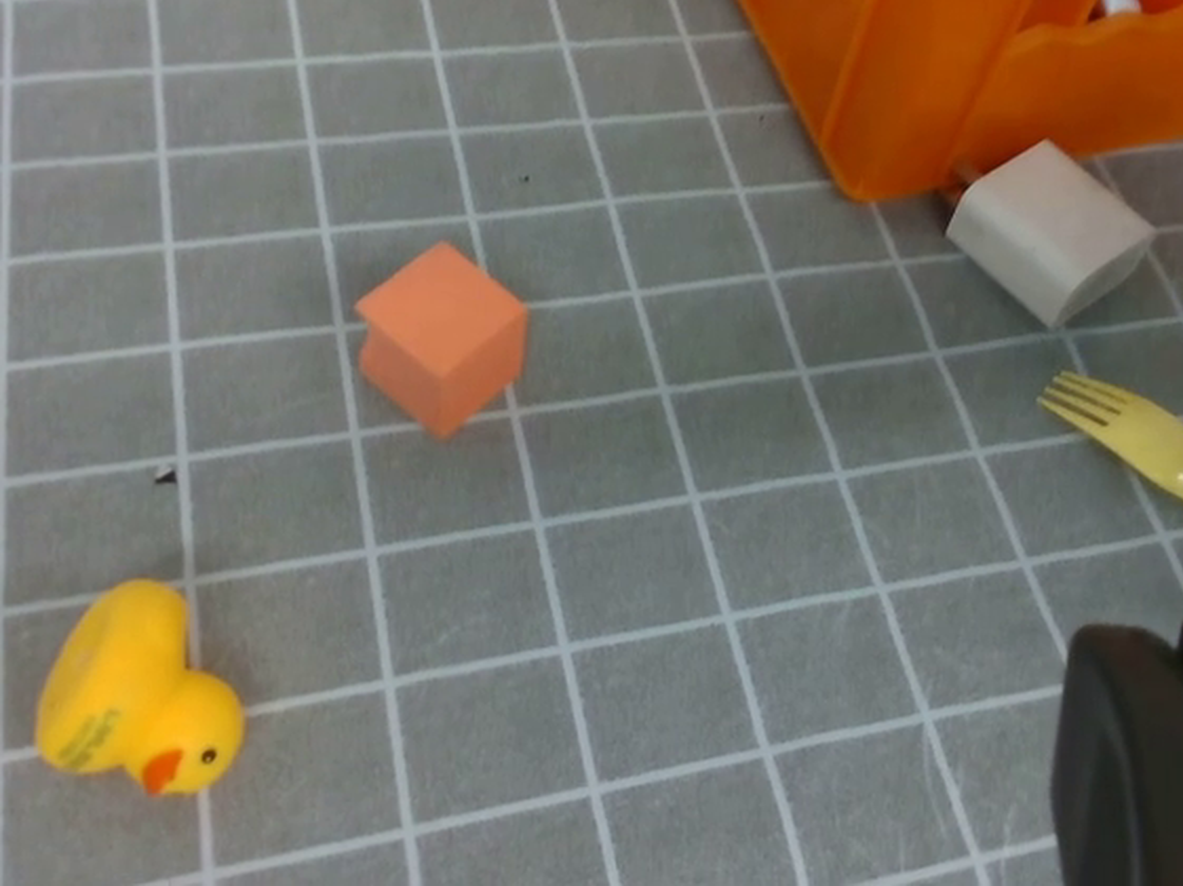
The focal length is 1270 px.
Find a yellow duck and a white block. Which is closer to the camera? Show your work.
Yellow duck: pixel (123, 701), depth: about 30.2 cm
White block: pixel (1038, 222), depth: about 44.5 cm
Comparison: 30.2 < 44.5
Closer to the camera: yellow duck
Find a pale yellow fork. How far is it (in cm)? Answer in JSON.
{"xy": [1122, 420], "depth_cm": 43.8}
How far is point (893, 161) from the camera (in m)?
0.459
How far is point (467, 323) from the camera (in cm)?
37.6
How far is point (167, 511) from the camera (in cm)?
37.1
